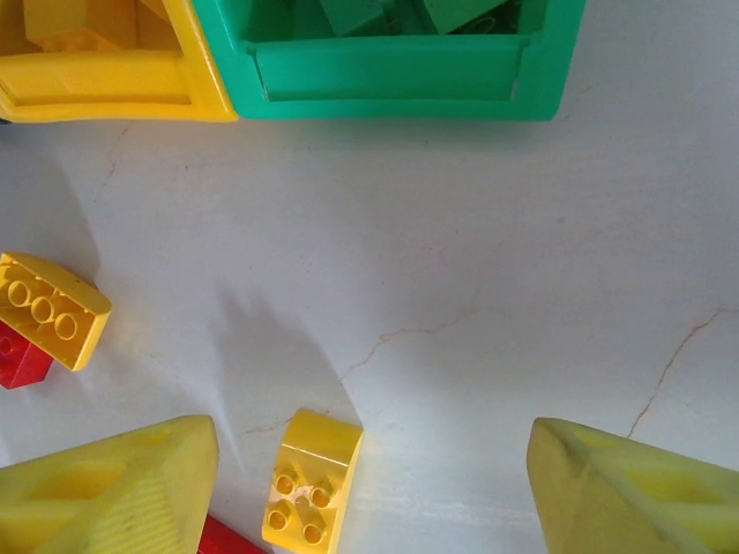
If this photo were flipped horizontally, left to right, would the red brick located at <21, 356> be on the right or left side of the yellow brick located at <313, 479>?
Answer:
right
Is the statement 'the red brick located at <21, 356> is to the left of the gripper, as the camera sees it' true or false?
Answer:
true
Turn the image upside down: which of the yellow brick located at <313, 479> or the red brick located at <21, 356> would now appear lower?
Answer:
the red brick
